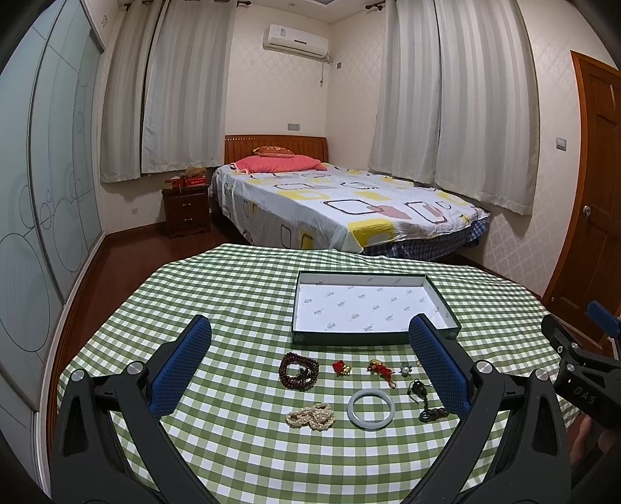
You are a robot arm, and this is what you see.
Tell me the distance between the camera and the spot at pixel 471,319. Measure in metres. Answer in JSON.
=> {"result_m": 0.45}
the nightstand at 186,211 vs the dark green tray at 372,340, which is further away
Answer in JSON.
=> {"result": "nightstand"}
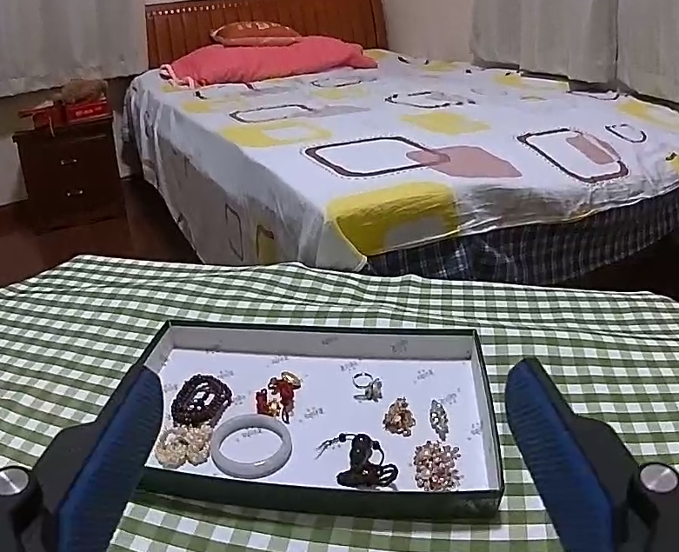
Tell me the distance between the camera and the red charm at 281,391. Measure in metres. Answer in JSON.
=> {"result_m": 0.51}
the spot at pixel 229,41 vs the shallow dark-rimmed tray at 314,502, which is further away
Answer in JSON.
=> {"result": "spot at pixel 229,41"}
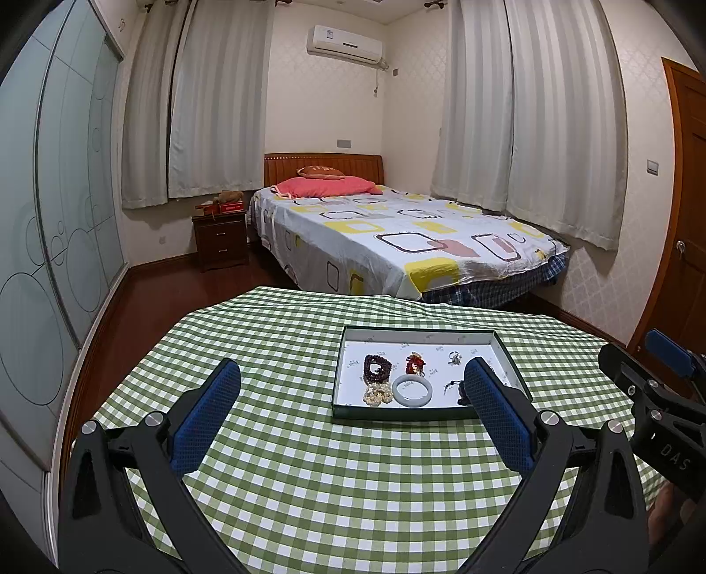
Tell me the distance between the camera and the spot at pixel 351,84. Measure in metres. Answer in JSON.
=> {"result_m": 2.40}
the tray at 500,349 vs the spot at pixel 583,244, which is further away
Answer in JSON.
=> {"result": "spot at pixel 583,244"}
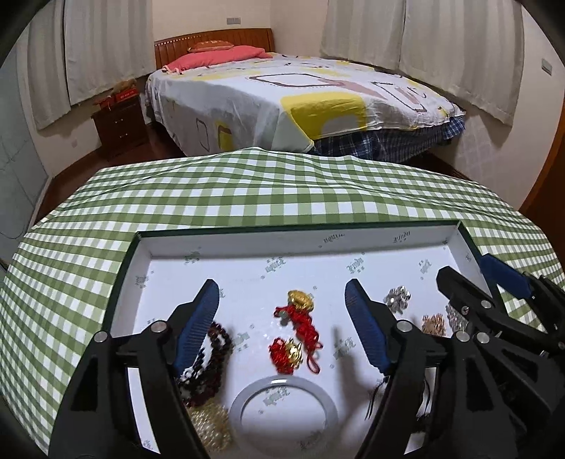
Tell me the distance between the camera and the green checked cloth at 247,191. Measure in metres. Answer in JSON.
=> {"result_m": 0.25}
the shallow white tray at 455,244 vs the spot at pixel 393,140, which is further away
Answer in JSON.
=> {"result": "spot at pixel 393,140"}
